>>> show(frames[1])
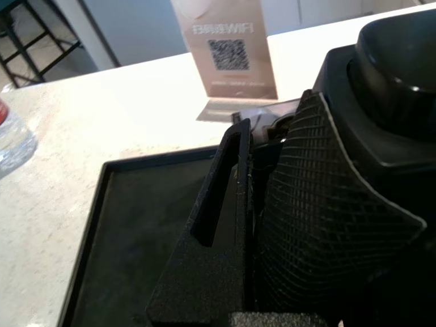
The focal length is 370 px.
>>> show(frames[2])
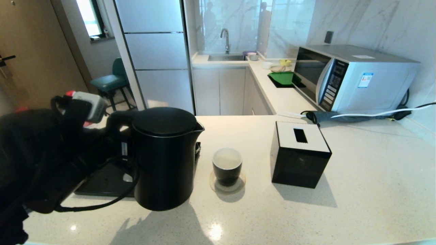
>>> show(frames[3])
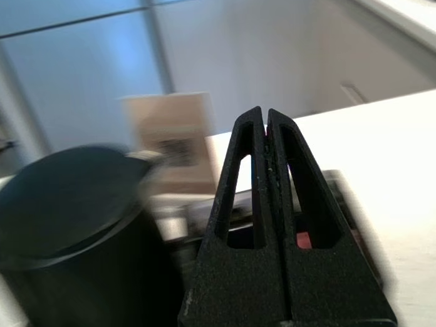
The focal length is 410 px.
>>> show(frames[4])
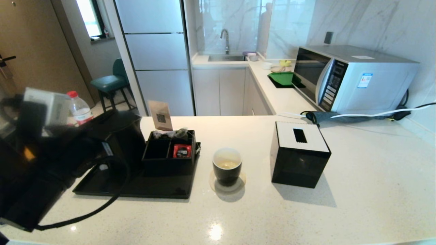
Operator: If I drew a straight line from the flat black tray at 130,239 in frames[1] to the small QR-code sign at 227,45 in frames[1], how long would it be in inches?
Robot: Approximately 9.5 in.
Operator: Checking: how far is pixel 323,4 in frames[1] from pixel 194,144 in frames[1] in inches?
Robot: 62.6 in or so.
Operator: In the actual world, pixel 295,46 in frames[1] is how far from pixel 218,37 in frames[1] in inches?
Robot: They're about 6.7 in apart.
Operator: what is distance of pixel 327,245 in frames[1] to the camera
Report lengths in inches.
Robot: The camera is 2.5 in from pixel 327,245 in frames[1].
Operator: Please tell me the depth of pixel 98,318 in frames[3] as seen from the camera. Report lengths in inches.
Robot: 11.6 in or so.
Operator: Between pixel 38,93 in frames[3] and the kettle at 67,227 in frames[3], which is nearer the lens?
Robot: the kettle at 67,227 in frames[3]
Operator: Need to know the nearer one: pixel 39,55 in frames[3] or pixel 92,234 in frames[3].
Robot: Looks like pixel 92,234 in frames[3].
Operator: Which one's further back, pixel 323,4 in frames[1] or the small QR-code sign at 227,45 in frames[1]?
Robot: It would be pixel 323,4 in frames[1].
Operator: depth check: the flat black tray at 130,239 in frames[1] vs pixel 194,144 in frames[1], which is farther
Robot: Pixel 194,144 in frames[1] is more distant.
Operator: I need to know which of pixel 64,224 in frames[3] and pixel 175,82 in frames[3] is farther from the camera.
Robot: Pixel 175,82 in frames[3], it's more distant.
